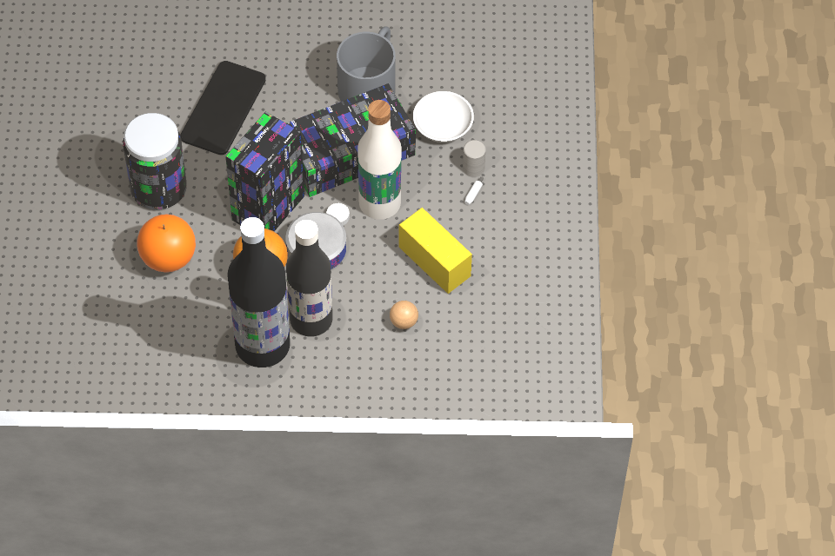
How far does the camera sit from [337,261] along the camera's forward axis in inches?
137.40

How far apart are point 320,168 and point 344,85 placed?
0.156m

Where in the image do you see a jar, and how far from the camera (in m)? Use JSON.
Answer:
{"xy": [155, 161], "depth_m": 3.445}

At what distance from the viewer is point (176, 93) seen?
365.7 cm

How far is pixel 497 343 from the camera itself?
344.3 centimetres

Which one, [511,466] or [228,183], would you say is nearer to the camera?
[511,466]

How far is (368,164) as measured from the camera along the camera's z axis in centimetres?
343.4

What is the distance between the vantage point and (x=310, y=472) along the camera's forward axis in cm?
312.7

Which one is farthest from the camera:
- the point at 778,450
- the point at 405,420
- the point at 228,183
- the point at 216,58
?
the point at 778,450

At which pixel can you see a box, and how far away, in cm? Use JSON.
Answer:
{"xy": [343, 136], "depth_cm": 353.9}

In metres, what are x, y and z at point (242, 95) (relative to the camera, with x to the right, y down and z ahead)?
(-0.256, -0.266, 3.645)

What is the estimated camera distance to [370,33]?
11.841ft

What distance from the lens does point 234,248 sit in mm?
3461

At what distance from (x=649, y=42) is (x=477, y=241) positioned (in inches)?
53.72

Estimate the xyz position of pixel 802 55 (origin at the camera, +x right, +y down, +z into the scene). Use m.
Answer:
(0.736, -0.427, 4.771)

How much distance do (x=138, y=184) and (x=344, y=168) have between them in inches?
11.52

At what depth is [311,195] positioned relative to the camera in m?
3.563

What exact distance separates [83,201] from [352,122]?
40.1 centimetres

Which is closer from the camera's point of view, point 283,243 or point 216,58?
point 283,243
